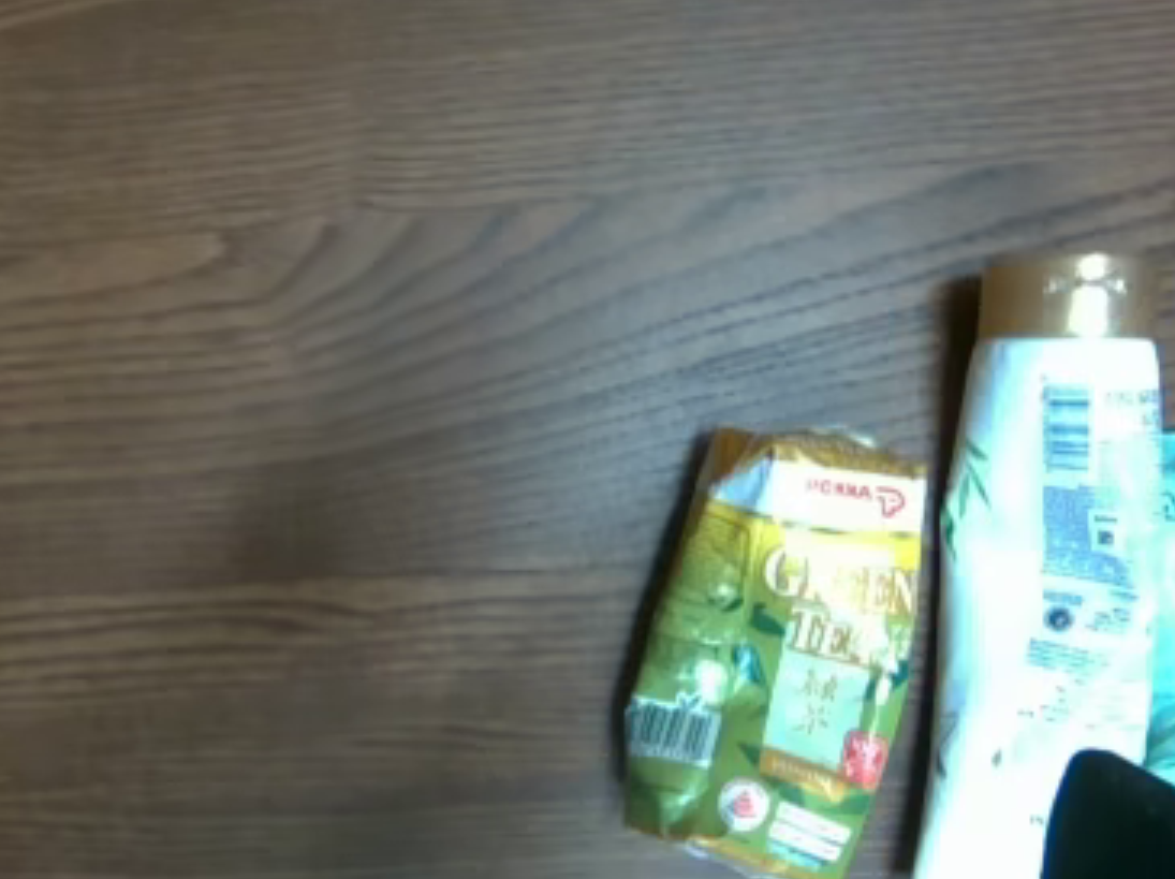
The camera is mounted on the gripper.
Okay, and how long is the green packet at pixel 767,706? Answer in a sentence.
It's about 12.8 cm long.
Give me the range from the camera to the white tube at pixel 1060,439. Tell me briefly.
Around 30.3 cm.
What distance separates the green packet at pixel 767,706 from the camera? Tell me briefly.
Roughly 31.1 cm.
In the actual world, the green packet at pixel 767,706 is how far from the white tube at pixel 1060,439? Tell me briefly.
Somewhere around 11.6 cm.
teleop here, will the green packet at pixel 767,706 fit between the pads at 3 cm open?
nope
